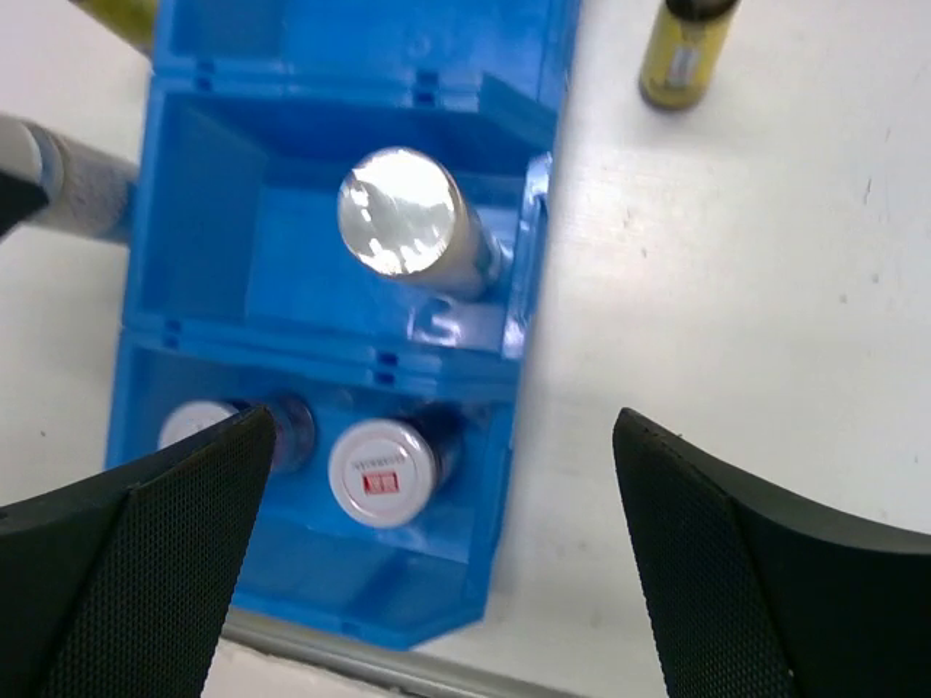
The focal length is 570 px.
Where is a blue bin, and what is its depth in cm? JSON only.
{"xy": [250, 304], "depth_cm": 43.9}
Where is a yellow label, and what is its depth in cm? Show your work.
Position in the image: (684, 50)
Edge pixels: (651, 40), (714, 61)
Size in pixels = sqrt((714 - 651)^2 + (61 - 40)^2) = 66 px
Actual size: about 3.8 cm
Distance from the camera = focal length * actual size / size in pixels = 570 * 3.8 / 66 = 32.8 cm
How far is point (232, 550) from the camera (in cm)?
12.4
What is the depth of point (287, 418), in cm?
39.5
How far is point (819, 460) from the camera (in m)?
0.362
